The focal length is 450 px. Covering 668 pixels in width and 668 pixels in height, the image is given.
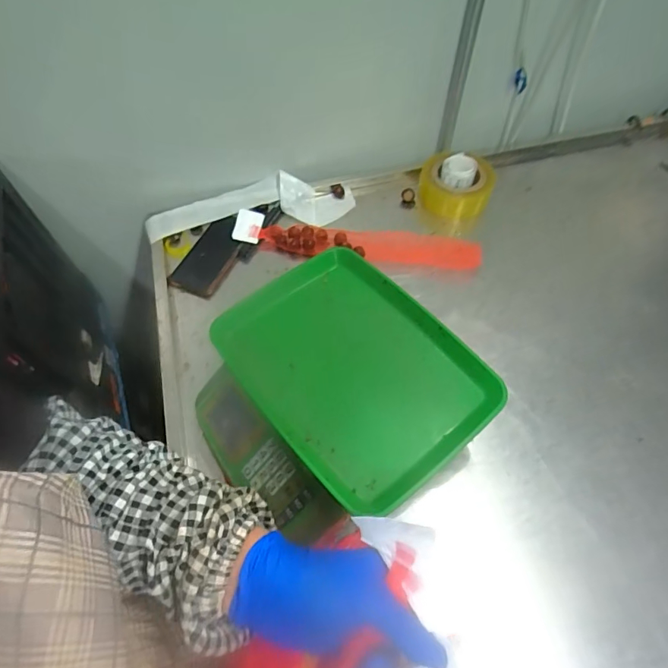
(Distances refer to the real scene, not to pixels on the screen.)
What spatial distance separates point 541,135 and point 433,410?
0.696 metres

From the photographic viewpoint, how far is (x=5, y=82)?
54.8 cm

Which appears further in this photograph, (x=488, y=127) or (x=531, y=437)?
(x=488, y=127)

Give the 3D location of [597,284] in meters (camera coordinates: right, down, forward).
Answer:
(0.418, -0.079, 0.713)

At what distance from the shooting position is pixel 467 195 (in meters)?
0.778

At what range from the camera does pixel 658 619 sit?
0.465m

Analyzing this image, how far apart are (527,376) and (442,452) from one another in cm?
23.9

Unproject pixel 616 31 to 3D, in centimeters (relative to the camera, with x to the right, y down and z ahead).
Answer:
(45.6, -48.9, 72.6)

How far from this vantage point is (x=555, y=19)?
2.349 feet

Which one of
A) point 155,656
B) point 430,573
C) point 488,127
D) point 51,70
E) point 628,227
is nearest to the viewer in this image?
point 155,656

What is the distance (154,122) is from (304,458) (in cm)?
55.8

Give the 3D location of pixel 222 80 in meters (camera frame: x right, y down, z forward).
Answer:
(-0.147, -0.332, 0.589)

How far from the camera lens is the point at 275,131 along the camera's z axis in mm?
756

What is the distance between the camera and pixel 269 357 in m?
0.522

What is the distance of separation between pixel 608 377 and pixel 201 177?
738 mm

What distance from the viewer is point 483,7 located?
67.2cm

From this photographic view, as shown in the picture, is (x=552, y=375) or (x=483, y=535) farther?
(x=552, y=375)

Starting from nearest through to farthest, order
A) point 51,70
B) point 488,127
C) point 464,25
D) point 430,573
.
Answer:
point 430,573
point 51,70
point 464,25
point 488,127

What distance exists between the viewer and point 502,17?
0.698 meters

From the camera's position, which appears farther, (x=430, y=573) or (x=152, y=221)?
(x=152, y=221)

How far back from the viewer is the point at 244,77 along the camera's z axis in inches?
23.29

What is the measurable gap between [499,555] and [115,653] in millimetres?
424

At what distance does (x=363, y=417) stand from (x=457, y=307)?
278 millimetres
